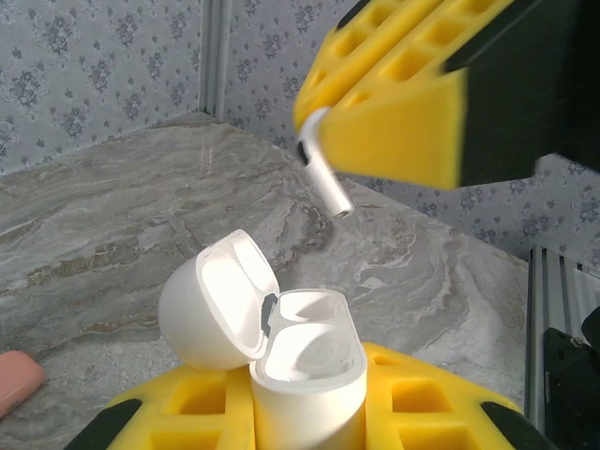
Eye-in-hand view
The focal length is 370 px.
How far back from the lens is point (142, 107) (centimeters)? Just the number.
70.4
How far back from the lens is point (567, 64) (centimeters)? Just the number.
8.3
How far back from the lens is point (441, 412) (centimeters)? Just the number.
6.3
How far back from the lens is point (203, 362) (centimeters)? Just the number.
7.2
